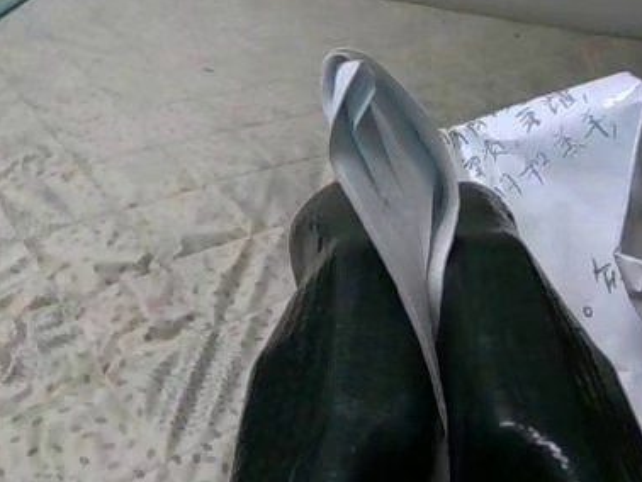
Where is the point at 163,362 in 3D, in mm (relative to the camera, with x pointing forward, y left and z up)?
(583, 128, -98)

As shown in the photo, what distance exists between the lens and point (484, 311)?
0.066 m

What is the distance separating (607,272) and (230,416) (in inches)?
18.35

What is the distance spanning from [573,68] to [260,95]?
0.555 m

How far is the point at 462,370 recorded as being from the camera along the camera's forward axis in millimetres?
63

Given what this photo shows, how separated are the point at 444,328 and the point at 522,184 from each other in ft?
0.202

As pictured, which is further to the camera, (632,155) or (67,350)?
(67,350)

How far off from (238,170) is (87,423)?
1.164 feet

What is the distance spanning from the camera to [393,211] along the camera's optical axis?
0.239ft

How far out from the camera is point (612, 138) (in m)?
0.119

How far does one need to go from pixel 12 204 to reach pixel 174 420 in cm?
31.9

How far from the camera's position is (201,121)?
88.1cm

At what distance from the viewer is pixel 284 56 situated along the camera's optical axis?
1.055m

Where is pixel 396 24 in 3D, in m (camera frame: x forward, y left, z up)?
(1.209, -0.134, 0.386)

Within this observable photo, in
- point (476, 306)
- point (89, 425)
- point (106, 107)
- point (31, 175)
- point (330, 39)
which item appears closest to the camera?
point (476, 306)

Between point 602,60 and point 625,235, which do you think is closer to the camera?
point 625,235

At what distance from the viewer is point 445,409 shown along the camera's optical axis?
0.210 ft

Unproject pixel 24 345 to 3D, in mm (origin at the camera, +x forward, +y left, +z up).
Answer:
(582, 240, -83)

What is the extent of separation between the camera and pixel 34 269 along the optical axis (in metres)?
0.650

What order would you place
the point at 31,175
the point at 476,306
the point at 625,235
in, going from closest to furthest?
the point at 476,306 < the point at 625,235 < the point at 31,175

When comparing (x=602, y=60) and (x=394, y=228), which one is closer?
(x=394, y=228)

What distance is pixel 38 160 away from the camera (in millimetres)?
780

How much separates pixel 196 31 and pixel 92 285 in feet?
1.920
